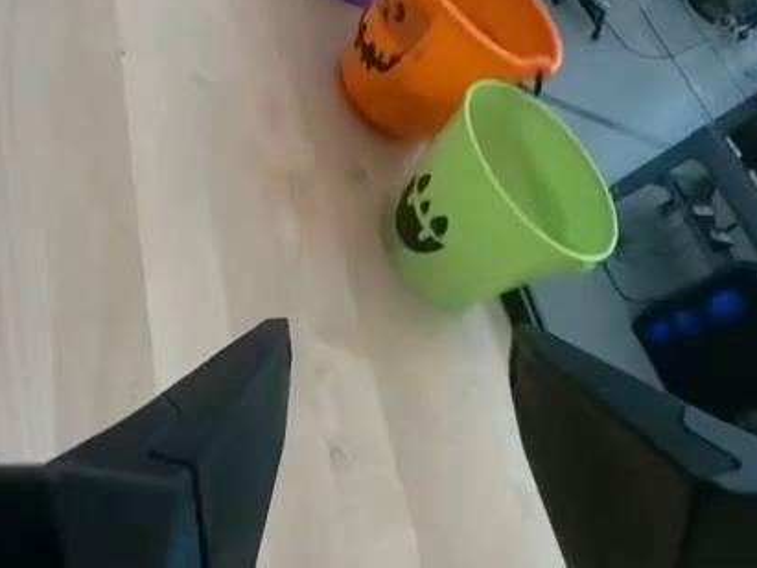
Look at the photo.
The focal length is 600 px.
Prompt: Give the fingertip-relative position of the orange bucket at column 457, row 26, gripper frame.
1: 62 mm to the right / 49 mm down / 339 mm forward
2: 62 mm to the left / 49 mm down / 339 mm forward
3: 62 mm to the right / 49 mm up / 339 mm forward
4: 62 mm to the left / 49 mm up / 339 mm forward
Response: 3: 62 mm to the right / 49 mm up / 339 mm forward

